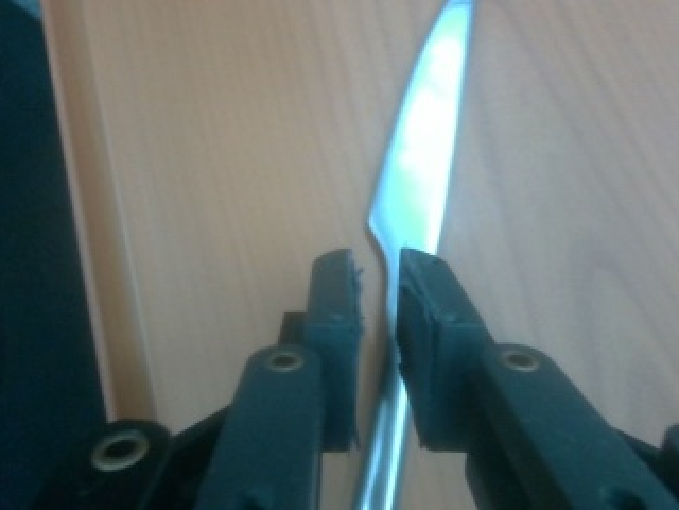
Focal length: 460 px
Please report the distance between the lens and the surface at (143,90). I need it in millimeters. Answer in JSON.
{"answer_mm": 154}

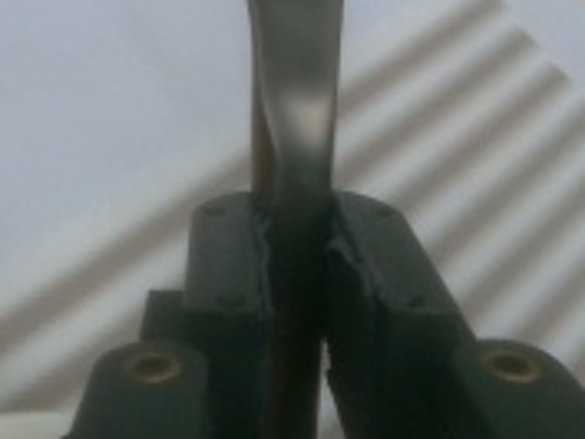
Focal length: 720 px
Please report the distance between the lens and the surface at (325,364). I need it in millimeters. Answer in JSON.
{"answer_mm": 98}

